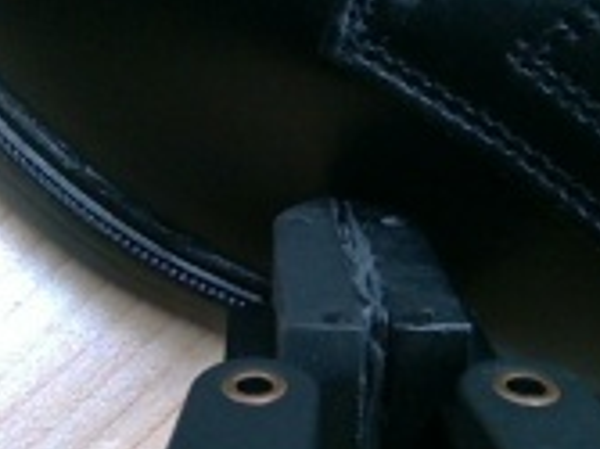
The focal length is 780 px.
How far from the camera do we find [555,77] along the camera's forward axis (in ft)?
0.282

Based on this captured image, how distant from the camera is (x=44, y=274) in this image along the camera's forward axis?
4.78 inches

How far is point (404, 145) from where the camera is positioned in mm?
93

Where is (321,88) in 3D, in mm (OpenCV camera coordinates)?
(2, -16, 92)

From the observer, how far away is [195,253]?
0.109m

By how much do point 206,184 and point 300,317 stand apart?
3.2 cm

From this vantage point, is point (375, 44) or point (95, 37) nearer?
point (375, 44)

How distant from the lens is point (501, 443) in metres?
0.066

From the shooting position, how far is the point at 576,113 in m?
0.087

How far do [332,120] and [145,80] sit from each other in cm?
2.8

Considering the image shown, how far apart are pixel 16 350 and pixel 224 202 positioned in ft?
0.134

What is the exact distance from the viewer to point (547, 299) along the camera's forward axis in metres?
0.100

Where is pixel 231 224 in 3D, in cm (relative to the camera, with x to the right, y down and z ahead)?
(-1.0, 0.0, 10.7)

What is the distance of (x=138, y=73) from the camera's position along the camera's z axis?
11.0 centimetres

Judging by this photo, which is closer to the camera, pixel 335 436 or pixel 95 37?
pixel 335 436

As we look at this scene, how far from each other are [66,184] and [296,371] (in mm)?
49

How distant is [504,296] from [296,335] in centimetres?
3.6

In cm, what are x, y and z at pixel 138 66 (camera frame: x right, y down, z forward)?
(-2.4, -2.3, 11.2)

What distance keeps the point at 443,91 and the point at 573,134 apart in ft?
0.049

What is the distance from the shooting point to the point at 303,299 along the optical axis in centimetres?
8.2
